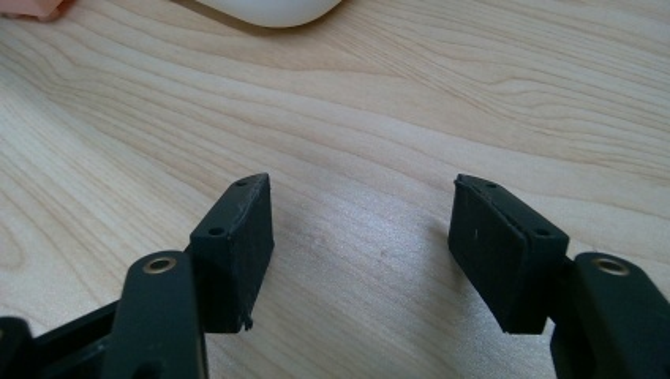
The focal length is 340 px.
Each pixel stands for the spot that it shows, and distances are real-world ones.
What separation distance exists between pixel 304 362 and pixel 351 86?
101mm

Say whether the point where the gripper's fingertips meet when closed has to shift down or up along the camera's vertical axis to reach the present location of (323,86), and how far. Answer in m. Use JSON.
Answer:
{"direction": "up", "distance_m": 0.048}

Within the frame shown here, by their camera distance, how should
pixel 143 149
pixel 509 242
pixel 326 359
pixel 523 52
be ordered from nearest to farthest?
pixel 509 242, pixel 326 359, pixel 143 149, pixel 523 52

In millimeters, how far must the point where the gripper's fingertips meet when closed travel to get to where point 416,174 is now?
24

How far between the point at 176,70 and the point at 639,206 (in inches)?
7.06

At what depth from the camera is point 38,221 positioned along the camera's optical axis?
0.110 m

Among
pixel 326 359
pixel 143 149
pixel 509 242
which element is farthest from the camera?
pixel 143 149

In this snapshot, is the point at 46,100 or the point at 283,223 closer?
the point at 283,223

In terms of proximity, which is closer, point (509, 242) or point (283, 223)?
point (509, 242)

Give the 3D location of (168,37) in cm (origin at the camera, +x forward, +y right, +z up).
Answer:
(15.4, -7.5, 6.9)

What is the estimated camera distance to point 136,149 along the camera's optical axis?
0.406 ft

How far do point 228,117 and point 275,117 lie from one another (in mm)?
18

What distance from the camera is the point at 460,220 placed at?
0.088m

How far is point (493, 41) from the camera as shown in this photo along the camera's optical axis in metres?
0.153

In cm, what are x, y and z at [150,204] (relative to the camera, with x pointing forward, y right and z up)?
(11.3, -6.1, -0.5)

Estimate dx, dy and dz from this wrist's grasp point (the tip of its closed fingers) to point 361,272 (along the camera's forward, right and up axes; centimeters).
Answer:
(-1.0, -0.1, -1.8)

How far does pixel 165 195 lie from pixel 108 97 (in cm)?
5.6

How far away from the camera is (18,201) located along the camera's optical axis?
0.113m

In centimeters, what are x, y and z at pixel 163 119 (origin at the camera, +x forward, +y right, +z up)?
(13.1, -6.5, 2.7)

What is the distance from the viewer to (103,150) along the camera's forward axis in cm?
12.4

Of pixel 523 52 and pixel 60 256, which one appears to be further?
pixel 523 52

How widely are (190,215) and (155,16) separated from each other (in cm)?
11.0

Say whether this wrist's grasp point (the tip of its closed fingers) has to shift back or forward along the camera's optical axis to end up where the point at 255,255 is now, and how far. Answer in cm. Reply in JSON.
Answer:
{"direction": "back", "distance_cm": 3.6}

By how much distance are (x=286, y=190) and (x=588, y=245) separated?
0.319 ft

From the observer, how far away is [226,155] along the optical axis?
0.123 m

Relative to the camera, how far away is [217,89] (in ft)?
0.454

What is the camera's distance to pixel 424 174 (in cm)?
11.9
